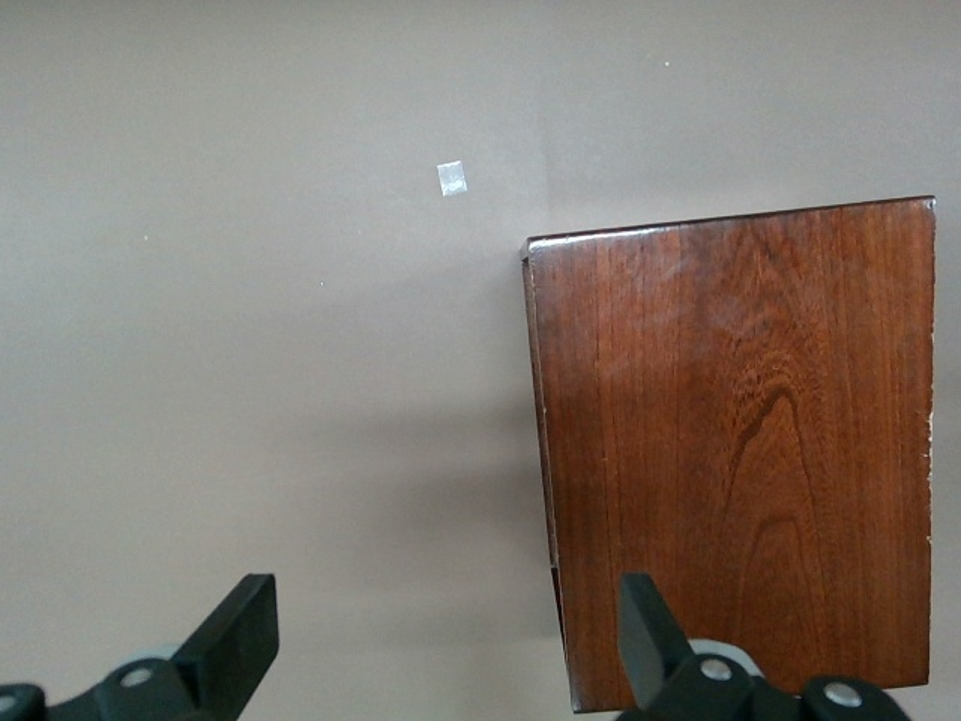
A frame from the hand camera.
Question: To aim the TCP right at the block at pixel (732, 367), is that up or down in the image?
Answer: up

Question: With 20 inches more along my pointing direction, would I still be short of the block at pixel (732, 367)?
Answer: no

